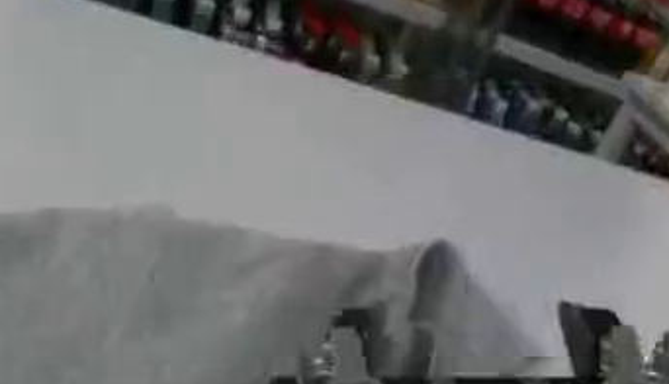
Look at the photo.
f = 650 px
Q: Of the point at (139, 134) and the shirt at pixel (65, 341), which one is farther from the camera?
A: the point at (139, 134)
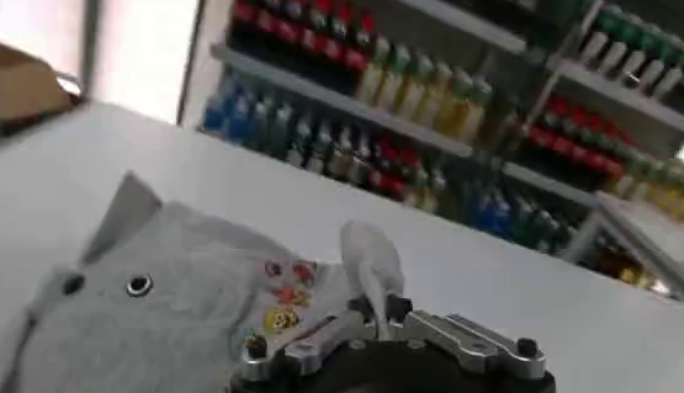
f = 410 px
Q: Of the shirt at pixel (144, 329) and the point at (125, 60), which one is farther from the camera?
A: the point at (125, 60)
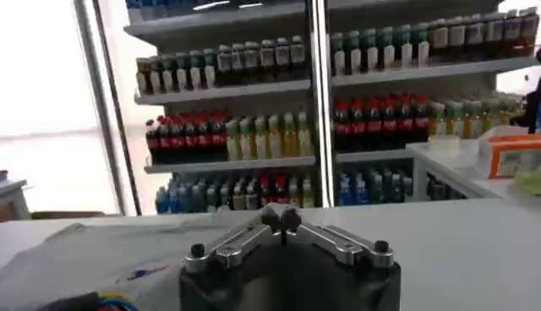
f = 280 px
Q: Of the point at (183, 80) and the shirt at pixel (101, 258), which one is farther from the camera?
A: the point at (183, 80)
